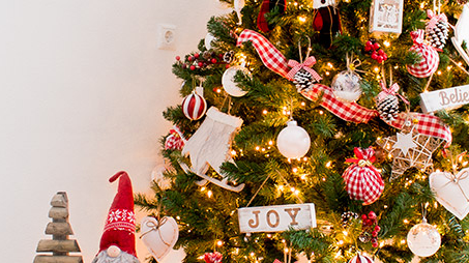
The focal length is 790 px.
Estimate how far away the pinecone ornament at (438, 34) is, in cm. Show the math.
Edges: (443, 13), (436, 49)
Physical size ≈ 9.2 cm
Size in pixels = √((443 - 436)² + (49 - 13)²) = 37 px
Distance from the camera = focal length × physical size / size in pixels = 790 × 9.2 / 37 = 196.4 cm
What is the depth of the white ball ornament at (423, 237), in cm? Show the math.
Edges: (423, 221), (423, 257)
Physical size ≈ 8.4 cm
Size in pixels = 257 - 221 = 36 px
Distance from the camera = focal length × physical size / size in pixels = 790 × 8.4 / 36 = 184.3 cm
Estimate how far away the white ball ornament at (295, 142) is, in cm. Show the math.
Edges: (280, 131), (307, 152)
Physical size ≈ 8.2 cm
Size in pixels = √((307 - 280)² + (152 - 131)²) = 34 px
Distance from the camera = focal length × physical size / size in pixels = 790 × 8.2 / 34 = 190.5 cm
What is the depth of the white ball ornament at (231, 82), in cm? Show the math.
Edges: (235, 65), (235, 97)
Physical size ≈ 8.0 cm
Size in pixels = 97 - 65 = 32 px
Distance from the camera = focal length × physical size / size in pixels = 790 × 8.0 / 32 = 197.5 cm
